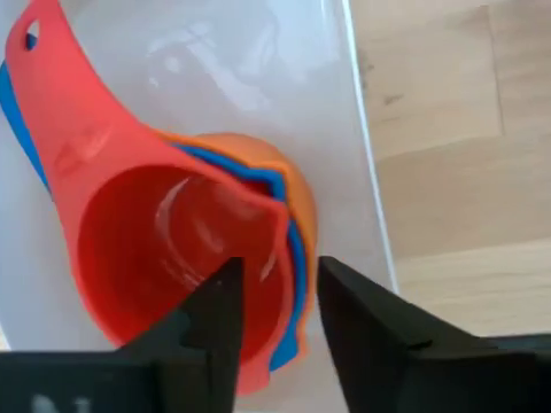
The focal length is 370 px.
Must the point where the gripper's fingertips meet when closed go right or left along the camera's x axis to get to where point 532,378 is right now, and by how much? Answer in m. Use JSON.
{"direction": "right", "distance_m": 0.024}

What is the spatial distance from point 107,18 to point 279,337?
0.164 metres

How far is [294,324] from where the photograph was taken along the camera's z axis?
0.120m

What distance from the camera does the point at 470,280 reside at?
0.579 feet

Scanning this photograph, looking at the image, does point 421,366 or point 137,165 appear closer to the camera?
point 421,366

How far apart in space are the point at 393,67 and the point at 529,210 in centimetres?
8.2

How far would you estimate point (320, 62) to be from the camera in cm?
16.0

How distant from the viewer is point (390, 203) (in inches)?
6.80

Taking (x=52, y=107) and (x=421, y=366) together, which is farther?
(x=52, y=107)

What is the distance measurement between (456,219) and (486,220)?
12 mm

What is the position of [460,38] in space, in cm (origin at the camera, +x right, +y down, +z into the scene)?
(7.0, -6.4, 14.8)

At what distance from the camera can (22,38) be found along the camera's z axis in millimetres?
121

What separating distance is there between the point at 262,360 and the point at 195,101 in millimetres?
120

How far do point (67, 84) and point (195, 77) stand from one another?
0.217ft

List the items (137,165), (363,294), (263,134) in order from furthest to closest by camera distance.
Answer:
(263,134) → (137,165) → (363,294)

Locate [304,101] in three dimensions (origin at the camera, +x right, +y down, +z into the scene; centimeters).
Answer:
(1.3, -4.6, 16.6)

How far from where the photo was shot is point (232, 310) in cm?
7.0

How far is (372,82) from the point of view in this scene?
15.9 cm

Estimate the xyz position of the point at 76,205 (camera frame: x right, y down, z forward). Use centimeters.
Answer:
(-6.8, 0.0, 12.1)

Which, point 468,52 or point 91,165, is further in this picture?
point 468,52

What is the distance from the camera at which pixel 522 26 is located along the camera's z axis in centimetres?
14.3

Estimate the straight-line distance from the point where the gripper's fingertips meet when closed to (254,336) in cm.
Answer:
2.5

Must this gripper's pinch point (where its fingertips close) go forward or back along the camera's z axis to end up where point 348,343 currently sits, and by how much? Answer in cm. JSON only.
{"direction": "back", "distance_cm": 3.2}

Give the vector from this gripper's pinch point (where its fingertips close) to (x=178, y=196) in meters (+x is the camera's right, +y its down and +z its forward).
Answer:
(-0.039, -0.024, 0.035)

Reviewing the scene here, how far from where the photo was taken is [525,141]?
0.508ft

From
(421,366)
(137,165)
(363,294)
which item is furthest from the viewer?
(137,165)
